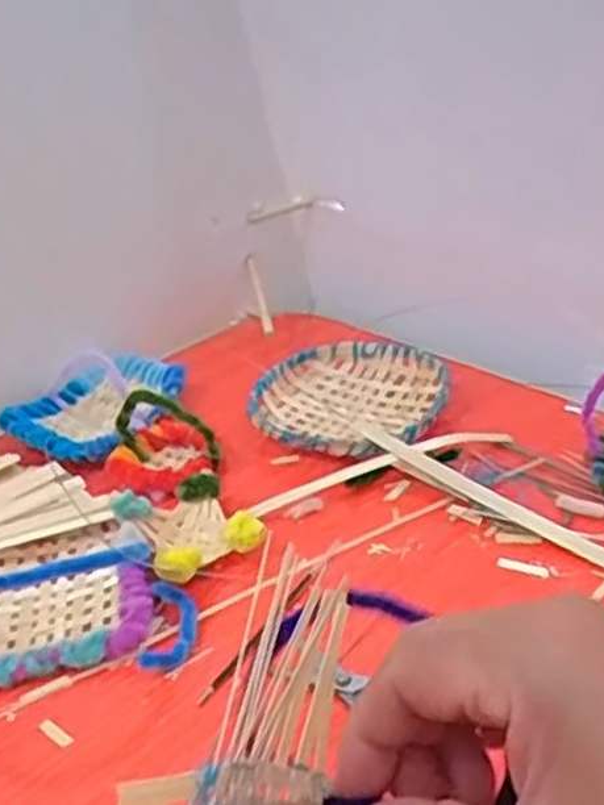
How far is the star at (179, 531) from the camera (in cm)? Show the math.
Edge pixels: (113, 514), (265, 526)
True size ≈ 7.1 cm
Apparent size = √((265 − 113)² + (526 − 514)²) = 152 px
Focal length ≈ 950 px
Distance = focal length × true size ÷ apparent size = 950 × 7.1 ÷ 152 = 44.4 cm
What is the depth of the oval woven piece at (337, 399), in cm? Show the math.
Edge pixels: (248, 399), (448, 399)
True size ≈ 11.4 cm
Apparent size = 448 − 248 = 200 px
Distance = focal length × true size ÷ apparent size = 950 × 11.4 ÷ 200 = 54.1 cm
